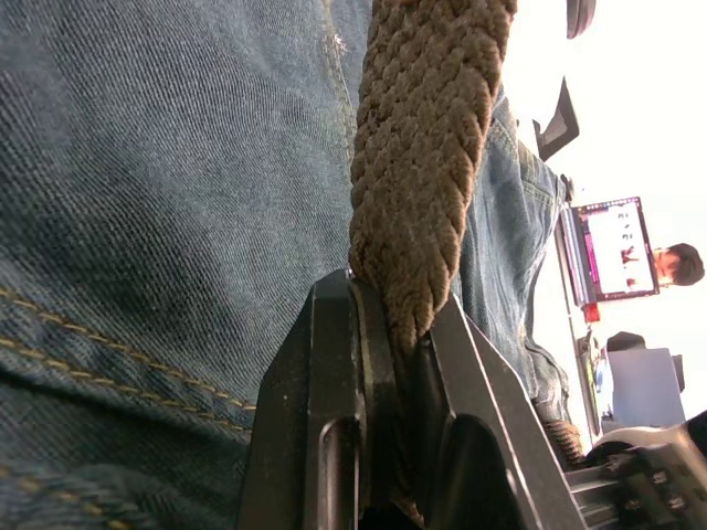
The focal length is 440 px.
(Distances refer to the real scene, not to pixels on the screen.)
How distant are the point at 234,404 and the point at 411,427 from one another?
55 mm

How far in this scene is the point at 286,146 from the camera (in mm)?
141

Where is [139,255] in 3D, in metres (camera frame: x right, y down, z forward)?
(-0.044, -0.002, 0.090)

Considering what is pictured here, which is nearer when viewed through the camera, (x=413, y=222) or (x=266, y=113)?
(x=413, y=222)

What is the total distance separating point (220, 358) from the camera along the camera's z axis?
0.104 m

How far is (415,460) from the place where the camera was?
0.208ft

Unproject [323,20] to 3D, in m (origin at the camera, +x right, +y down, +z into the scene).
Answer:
(-0.011, -0.097, 0.171)

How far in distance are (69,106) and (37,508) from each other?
71mm

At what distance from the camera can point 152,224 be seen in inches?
3.68

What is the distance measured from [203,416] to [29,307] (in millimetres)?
41

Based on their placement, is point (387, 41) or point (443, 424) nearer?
point (443, 424)

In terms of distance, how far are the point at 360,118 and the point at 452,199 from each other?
2.9cm

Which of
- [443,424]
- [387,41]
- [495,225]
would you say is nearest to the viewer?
[443,424]

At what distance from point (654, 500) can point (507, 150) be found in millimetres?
245

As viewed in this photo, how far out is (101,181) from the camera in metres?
0.087

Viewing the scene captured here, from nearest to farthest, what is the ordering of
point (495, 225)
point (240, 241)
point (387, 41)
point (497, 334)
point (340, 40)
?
point (387, 41) → point (240, 241) → point (340, 40) → point (497, 334) → point (495, 225)

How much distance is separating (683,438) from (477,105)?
0.226m

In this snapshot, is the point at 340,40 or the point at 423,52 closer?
the point at 423,52

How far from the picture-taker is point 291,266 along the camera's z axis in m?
0.135

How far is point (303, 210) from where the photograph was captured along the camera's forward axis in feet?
0.468

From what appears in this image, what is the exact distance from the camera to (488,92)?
0.206 feet

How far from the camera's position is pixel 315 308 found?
0.226 ft

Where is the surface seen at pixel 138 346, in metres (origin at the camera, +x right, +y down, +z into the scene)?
(-0.043, 0.016, 0.088)
